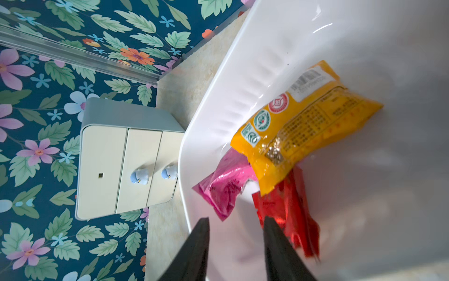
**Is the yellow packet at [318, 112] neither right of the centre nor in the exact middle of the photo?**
no

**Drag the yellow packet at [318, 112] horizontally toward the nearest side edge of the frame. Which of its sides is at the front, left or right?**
right

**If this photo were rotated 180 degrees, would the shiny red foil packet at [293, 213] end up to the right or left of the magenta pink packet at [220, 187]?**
left

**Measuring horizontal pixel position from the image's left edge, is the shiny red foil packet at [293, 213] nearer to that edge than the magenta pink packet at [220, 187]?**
no

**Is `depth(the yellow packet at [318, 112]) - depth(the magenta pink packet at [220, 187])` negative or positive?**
negative

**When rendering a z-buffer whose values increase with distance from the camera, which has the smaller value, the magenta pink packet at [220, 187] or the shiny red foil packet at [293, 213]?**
the shiny red foil packet

